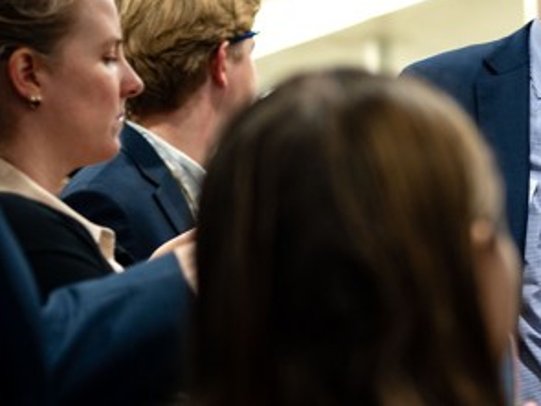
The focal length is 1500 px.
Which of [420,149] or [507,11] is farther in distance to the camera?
[507,11]

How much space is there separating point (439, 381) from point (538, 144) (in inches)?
75.6

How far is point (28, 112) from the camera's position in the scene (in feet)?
7.66

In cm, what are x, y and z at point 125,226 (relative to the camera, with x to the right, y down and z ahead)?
(-25, 4, 273)

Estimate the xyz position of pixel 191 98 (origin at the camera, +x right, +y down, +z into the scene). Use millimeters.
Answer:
(-165, -222, 3226)

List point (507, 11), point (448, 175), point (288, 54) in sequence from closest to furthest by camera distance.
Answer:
1. point (448, 175)
2. point (507, 11)
3. point (288, 54)

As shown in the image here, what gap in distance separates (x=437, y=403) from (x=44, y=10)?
1462 millimetres

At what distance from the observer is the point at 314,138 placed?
3.70ft

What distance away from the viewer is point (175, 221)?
2.81m

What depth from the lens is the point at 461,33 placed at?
14067 mm

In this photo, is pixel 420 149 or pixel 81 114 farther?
pixel 81 114

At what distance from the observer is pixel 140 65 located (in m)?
3.23

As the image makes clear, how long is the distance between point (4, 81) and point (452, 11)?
1071cm

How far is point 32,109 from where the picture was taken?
92.1 inches

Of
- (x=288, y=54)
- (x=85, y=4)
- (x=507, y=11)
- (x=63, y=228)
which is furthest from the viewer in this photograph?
(x=288, y=54)

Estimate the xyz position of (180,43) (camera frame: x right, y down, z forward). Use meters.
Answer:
(-0.19, -0.34, 3.20)

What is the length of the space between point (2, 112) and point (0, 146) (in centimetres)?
5

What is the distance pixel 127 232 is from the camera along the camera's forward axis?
8.93 ft

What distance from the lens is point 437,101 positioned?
1.17 m

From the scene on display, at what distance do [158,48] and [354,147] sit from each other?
2.13 meters

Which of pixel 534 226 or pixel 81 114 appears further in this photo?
pixel 534 226

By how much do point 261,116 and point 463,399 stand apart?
0.27 meters

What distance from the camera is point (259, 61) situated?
52.4ft
